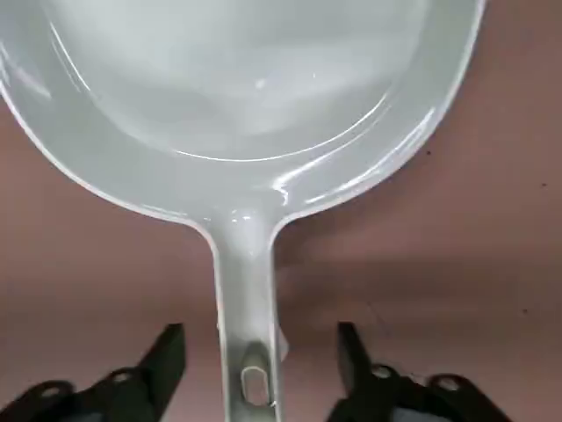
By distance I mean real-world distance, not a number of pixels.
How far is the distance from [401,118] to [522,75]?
0.08m

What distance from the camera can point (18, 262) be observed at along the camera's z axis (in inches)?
9.69

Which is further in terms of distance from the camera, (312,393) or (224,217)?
(312,393)

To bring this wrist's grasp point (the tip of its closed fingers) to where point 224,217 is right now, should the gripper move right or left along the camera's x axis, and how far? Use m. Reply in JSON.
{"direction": "left", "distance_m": 0.019}

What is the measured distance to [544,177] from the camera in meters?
0.22

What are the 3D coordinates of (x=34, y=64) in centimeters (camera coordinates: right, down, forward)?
(-12.5, -7.5, 17.0)

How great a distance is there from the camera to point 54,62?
0.585 ft

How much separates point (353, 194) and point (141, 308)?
19.1 cm

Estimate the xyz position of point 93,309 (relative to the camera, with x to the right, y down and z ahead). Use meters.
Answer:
(-0.146, 0.075, 0.262)

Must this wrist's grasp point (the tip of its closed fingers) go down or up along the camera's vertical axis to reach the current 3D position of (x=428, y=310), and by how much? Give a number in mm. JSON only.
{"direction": "down", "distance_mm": 21}

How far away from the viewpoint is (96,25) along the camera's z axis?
0.19m

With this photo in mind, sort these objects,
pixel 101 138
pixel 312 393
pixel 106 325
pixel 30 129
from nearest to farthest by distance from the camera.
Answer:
pixel 30 129
pixel 101 138
pixel 106 325
pixel 312 393

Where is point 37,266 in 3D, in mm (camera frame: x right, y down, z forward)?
(-180, 40, 247)

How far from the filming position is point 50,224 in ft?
0.77

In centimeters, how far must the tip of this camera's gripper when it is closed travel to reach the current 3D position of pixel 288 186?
7.2

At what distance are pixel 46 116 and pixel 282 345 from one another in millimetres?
221

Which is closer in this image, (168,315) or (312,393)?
(168,315)

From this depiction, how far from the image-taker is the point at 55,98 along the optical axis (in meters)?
0.17

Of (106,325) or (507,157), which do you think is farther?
(106,325)

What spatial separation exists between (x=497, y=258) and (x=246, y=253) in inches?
7.60

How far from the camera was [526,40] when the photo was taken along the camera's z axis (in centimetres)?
19.0

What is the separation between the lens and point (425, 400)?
0.10 m

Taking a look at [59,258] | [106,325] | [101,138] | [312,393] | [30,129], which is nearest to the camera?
[30,129]

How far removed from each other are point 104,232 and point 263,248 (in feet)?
0.46

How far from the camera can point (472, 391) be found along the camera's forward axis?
91 millimetres

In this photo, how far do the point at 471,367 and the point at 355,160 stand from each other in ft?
0.72

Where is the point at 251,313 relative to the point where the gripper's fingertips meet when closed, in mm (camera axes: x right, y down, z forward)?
(-6, -8, 1)
